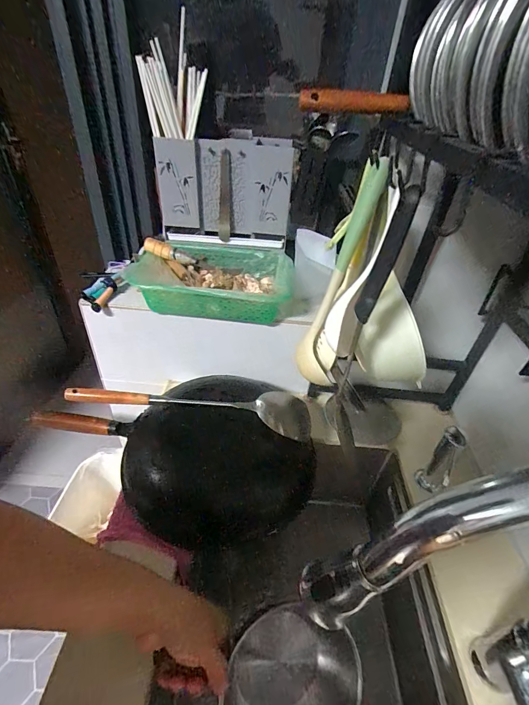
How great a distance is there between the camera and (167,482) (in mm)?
509

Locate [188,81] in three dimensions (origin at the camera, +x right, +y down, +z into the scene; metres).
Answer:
(-0.098, -0.349, 0.456)

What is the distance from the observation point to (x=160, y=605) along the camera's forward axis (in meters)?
0.341

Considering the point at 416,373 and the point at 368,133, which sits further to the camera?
the point at 368,133

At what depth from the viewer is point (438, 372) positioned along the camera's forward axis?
0.633 metres

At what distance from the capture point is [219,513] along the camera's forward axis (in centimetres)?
50.0

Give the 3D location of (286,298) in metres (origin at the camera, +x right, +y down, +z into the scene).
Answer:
(0.033, -0.080, 0.522)

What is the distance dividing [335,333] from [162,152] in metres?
0.387

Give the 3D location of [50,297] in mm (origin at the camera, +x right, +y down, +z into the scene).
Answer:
(-516, -132, 846)

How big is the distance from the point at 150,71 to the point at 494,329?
0.617 meters

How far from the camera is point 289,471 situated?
0.514 metres

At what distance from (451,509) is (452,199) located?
38.6cm

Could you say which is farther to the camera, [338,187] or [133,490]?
[338,187]

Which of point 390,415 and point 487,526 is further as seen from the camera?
point 390,415

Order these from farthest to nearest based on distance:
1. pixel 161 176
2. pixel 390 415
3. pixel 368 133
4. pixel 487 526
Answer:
pixel 390 415 → pixel 161 176 → pixel 368 133 → pixel 487 526

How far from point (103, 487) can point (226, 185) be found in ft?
1.935

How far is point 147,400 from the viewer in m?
0.518

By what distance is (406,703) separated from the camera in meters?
0.514

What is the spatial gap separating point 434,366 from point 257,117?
52.3 centimetres

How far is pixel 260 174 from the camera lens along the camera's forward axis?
54.4cm

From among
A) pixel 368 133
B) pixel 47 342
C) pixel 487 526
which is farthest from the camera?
pixel 47 342

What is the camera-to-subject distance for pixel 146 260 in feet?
1.882

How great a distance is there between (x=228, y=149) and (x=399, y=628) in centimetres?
79.9
